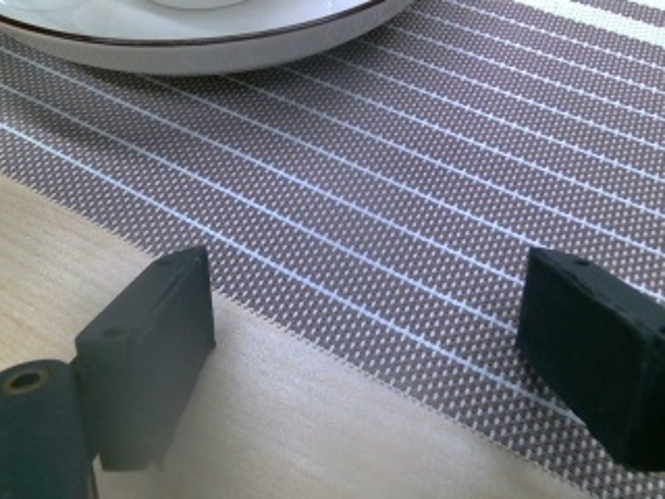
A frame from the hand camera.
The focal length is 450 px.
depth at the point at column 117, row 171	12.9 centimetres
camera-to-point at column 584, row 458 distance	9.4 centimetres
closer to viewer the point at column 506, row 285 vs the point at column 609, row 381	the point at column 609, row 381
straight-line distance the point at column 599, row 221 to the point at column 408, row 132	5.9 centimetres
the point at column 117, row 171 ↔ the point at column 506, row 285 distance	11.1 centimetres
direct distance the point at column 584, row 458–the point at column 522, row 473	1.4 centimetres
